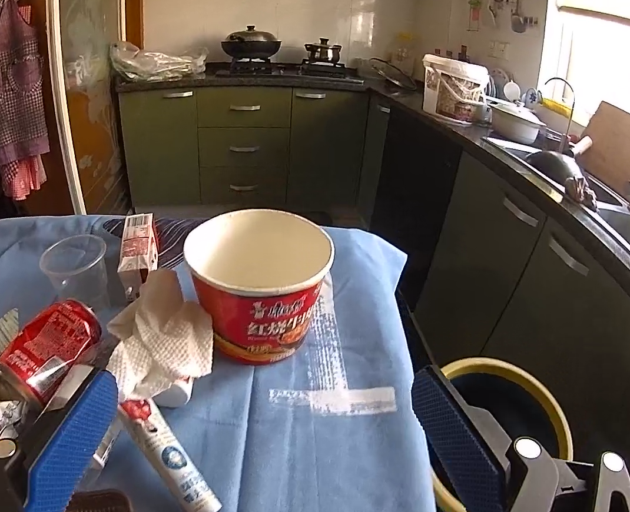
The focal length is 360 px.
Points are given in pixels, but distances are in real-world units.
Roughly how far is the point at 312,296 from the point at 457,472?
23.0 cm

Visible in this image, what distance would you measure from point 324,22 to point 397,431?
7.425 ft

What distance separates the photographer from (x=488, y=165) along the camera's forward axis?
2.836 ft

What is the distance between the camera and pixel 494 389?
42.5 cm

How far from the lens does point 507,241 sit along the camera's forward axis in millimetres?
813

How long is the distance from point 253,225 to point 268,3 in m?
2.06

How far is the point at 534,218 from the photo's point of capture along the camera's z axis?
708 millimetres

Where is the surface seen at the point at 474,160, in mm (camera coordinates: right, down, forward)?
(455, -267, 928)

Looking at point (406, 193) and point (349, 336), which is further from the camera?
point (406, 193)

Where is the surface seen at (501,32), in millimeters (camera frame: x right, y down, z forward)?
(941, -1063, 1327)

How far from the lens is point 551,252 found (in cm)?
65.7

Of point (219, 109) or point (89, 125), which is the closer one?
point (89, 125)

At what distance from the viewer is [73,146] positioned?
3.647 feet

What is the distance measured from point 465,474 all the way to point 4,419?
0.32 m

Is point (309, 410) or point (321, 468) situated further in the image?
point (309, 410)

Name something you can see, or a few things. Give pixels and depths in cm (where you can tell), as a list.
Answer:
- crumpled paper towel (163, 341): 26.7 cm
- red noodle bowl (261, 285)
- bin (534, 391): 39.3 cm
- bench (322, 474): 24.9 cm
- clear cup (73, 265)
- white tube (172, 459): 20.5 cm

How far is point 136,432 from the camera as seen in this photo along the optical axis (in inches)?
8.36

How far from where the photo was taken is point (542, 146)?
3.508ft
